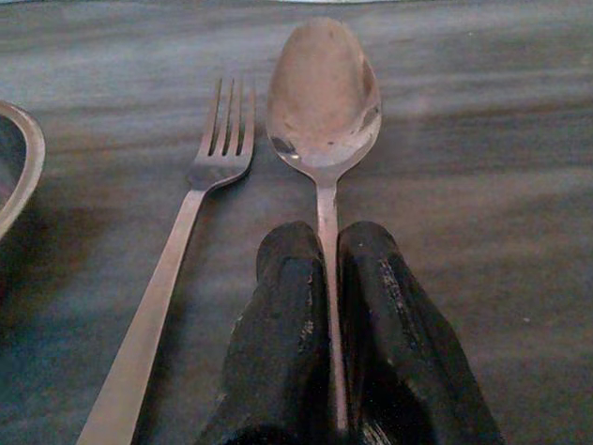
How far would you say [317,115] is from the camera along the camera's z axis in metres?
0.136

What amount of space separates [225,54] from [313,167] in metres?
0.111

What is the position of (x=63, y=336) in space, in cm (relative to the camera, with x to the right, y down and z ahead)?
(-5.9, 2.9, 9.6)

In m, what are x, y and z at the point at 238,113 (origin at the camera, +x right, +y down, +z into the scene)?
(-0.024, -0.046, 0.158)

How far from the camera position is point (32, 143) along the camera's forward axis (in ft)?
0.404

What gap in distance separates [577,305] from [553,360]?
0.018 metres

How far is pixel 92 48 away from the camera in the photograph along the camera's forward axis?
22.7 centimetres

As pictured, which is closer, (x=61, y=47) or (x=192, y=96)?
(x=192, y=96)

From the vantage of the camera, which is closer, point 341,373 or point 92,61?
point 341,373

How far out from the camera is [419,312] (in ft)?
0.217

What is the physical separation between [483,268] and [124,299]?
97 mm

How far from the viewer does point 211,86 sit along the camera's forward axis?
0.584ft

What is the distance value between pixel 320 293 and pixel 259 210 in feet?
0.181

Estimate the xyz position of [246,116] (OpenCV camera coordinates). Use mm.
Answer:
(-21, -43, 154)

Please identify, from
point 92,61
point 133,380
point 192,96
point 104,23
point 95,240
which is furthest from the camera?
point 104,23

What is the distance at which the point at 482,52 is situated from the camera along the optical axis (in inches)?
7.46

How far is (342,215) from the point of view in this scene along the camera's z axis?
11.9 cm

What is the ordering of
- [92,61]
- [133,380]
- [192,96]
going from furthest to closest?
[92,61]
[192,96]
[133,380]

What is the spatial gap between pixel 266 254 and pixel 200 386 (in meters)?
0.034

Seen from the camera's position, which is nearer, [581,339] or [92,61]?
[581,339]

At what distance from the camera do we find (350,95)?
0.442ft

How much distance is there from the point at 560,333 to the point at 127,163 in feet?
0.475

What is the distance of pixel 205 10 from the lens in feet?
0.856
